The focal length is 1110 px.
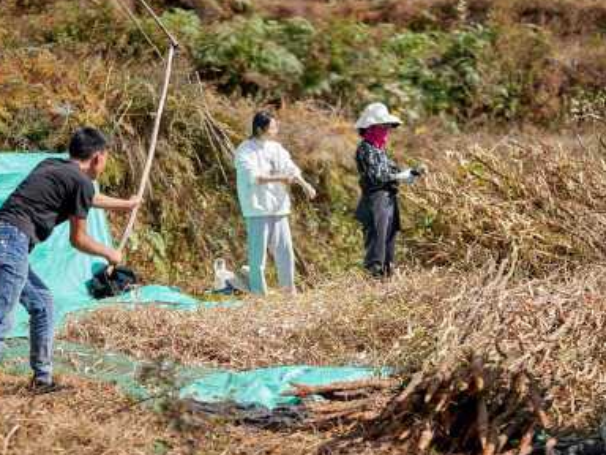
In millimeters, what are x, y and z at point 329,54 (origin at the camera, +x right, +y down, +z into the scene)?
(317, -2094, 13500)

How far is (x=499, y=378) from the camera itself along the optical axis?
15.9 ft

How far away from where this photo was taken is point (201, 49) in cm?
1257

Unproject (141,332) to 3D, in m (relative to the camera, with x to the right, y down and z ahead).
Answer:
(-1.03, 0.67, 7.20)

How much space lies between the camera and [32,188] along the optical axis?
5.74m

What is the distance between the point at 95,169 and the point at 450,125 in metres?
8.08

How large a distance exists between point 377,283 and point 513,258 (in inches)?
41.2

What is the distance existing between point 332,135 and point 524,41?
5.65 meters

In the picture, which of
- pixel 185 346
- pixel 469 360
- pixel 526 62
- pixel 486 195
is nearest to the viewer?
pixel 469 360

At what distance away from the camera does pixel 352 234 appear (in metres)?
10.9

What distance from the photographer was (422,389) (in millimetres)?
4904

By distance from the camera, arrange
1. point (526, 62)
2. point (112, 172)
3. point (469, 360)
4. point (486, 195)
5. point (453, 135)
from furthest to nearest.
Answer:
point (526, 62)
point (453, 135)
point (112, 172)
point (486, 195)
point (469, 360)

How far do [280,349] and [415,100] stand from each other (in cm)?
755

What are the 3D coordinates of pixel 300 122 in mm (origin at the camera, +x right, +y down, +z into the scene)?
(-23, -1090, 11585)

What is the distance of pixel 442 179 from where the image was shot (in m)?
8.78

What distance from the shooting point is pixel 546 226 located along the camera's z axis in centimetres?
792

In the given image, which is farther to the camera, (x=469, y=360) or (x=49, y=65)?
(x=49, y=65)

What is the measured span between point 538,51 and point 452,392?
1181cm

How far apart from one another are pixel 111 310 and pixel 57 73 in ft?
13.1

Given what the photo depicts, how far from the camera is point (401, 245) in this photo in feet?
30.5

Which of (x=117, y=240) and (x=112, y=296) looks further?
(x=117, y=240)

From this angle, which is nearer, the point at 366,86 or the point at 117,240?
the point at 117,240

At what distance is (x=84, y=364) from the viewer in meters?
6.70
